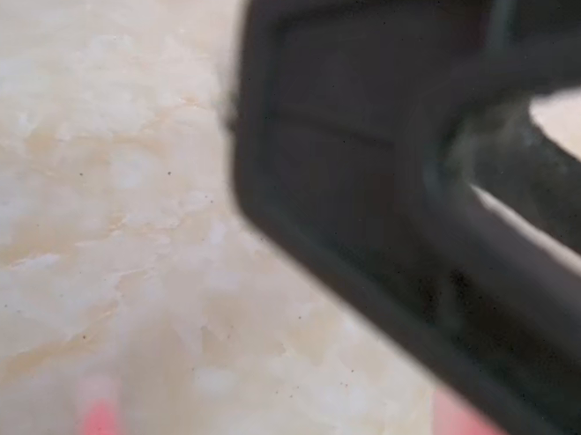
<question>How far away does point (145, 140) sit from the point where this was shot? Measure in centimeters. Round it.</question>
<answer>38 centimeters</answer>
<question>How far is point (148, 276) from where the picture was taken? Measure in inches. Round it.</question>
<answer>13 inches</answer>
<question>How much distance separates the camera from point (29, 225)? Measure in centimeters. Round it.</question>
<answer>33 centimeters</answer>
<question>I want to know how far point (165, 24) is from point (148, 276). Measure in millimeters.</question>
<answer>179 millimeters</answer>
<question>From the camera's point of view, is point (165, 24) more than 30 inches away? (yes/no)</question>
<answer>no</answer>
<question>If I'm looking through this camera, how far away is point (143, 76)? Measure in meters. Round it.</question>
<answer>0.40 meters</answer>
